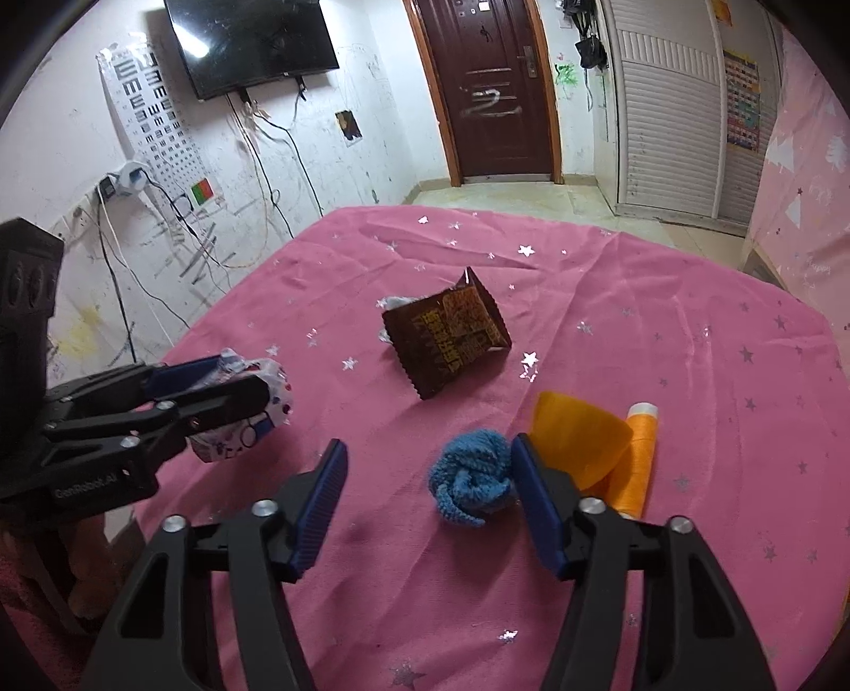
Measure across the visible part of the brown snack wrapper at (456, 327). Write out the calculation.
Physical size ≈ 5.7 cm
Opposite edges: (399, 358), (497, 306)
Apparent size = sqrt((497 - 399)^2 + (358 - 306)^2) = 111 px
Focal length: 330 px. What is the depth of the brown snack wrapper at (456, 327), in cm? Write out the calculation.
Distance from the camera = focal length * physical size / apparent size = 330 * 5.7 / 111 = 16.9 cm
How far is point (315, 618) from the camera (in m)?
0.097
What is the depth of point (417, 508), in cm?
12.6
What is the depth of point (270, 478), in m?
0.148
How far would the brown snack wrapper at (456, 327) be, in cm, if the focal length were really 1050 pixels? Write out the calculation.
Distance from the camera = focal length * physical size / apparent size = 1050 * 5.7 / 111 = 53.9 cm
